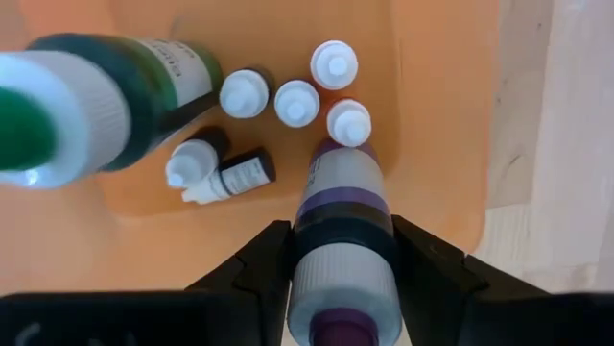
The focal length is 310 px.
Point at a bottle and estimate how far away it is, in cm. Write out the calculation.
Position in the image: (197, 157)
Edges: (184, 142), (209, 174)
Apparent size = sqrt((209 - 184)^2 + (174 - 142)^2) = 41 px
Real size: about 1.6 cm
Distance from the camera = focal length * real size / apparent size = 310 * 1.6 / 41 = 12.1 cm
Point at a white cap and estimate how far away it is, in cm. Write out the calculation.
Position in the image: (333, 58)
Edges: (333, 40), (333, 89)
Apparent size = 89 - 40 = 49 px
Real size: about 1.6 cm
Distance from the camera = focal length * real size / apparent size = 310 * 1.6 / 49 = 10.1 cm
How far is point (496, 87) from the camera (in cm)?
14.9
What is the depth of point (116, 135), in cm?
7.6
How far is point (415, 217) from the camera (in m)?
0.176
